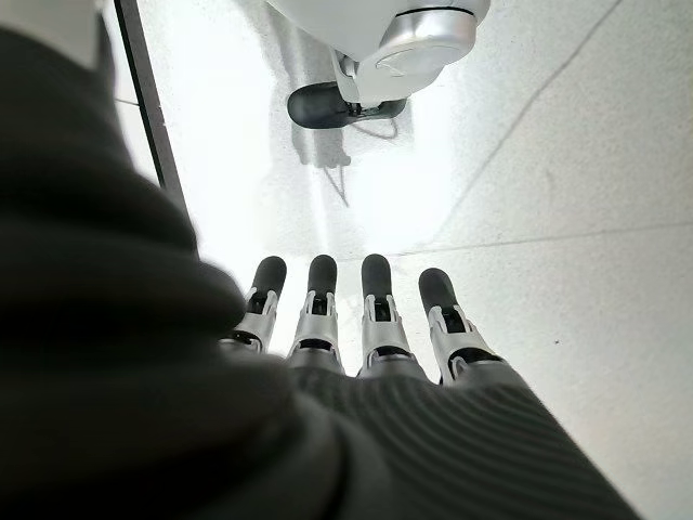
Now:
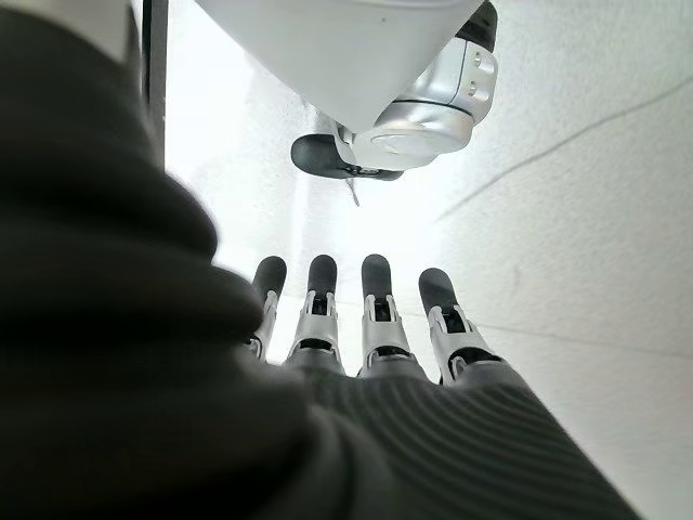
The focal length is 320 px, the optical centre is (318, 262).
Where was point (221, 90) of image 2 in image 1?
[208, 79]
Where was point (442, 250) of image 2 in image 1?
[464, 176]
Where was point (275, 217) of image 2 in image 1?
[291, 189]
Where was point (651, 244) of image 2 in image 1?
[680, 108]
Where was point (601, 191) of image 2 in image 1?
[615, 66]
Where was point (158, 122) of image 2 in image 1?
[157, 129]
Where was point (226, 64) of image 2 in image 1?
[207, 52]
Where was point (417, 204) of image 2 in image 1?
[428, 135]
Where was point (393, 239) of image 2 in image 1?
[413, 178]
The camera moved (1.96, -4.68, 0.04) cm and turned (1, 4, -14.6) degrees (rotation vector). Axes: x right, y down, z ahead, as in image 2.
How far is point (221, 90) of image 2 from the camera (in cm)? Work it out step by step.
Same point in image 1: (208, 79)
Lens distortion: small
Without the rotation = (208, 79) rotated by (-1, -4, 14.6) degrees = (234, 58)
Disparity in y = 58 − 90 = -32 px
Pixels from centre = 58 − 262 = -204 px
Depth = (focal length × move down − pixels from centre × move ahead) / disparity = (320 × (-4.68) − (-204) × 0.04) / (-32) = (-1497.6 − (-8.16)) / (-32) = -1489.44 / (-32) = 46.5 cm
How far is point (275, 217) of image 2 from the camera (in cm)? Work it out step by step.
Same point in image 1: (291, 189)
Lens distortion: small
Without the rotation = (291, 189) rotated by (-1, -4, 14.6) degrees = (287, 187)
Disparity in y = 187 − 217 = -30 px
Pixels from centre = 187 − 262 = -75 px
Depth = (focal length × move down − pixels from centre × move ahead) / disparity = (320 × (-4.68) − (-75) × 0.04) / (-30) = (-1497.6 − (-3)) / (-30) = -1494.6 / (-30) = 49.8 cm
